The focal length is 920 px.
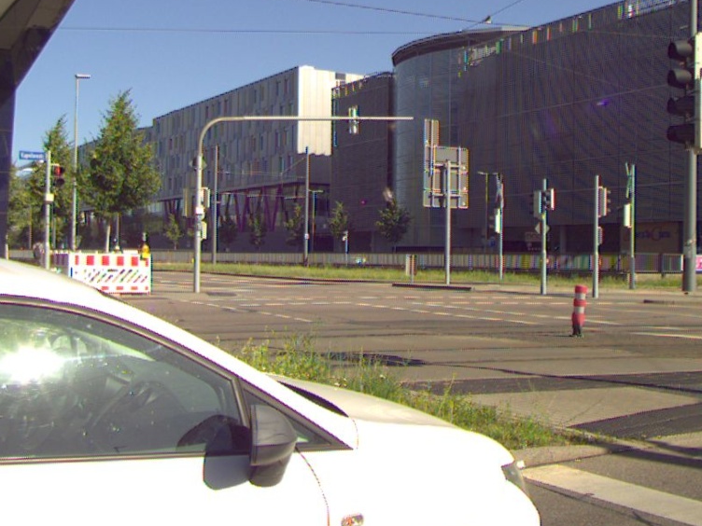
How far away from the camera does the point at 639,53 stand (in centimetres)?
8023

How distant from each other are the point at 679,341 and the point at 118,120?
87.7 ft

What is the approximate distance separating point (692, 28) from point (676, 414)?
12.6 ft

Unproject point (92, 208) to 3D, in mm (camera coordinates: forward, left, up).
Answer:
(35112, 10124, 2051)

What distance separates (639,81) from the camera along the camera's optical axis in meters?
80.4

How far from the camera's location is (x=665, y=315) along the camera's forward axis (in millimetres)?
19513

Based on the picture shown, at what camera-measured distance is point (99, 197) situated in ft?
115

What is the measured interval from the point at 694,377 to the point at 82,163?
2906 cm

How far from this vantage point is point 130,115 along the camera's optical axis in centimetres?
3605

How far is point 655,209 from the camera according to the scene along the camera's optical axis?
79.0 metres

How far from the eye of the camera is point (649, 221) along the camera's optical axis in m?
80.3

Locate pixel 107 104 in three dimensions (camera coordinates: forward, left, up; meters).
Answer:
(35.58, 9.67, 6.01)

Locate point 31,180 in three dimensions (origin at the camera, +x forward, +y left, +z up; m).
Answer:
(43.13, 15.45, 3.85)

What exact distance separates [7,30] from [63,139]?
13.1 metres

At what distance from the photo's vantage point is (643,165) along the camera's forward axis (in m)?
80.3

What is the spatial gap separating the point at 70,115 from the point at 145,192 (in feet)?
22.5

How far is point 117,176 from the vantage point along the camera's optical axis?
3523cm
